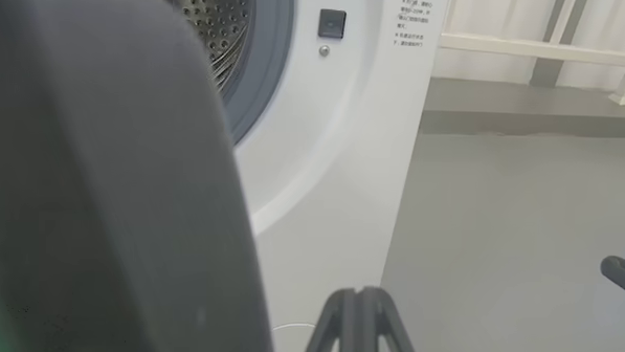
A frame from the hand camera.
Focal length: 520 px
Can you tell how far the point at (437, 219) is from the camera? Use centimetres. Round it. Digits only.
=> 105
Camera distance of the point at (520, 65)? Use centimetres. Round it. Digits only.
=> 162
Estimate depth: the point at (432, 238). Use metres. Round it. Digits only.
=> 0.99
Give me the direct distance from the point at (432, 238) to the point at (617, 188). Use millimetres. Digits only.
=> 609
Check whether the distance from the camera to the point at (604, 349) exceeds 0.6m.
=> Yes.
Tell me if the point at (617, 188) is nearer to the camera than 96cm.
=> No.
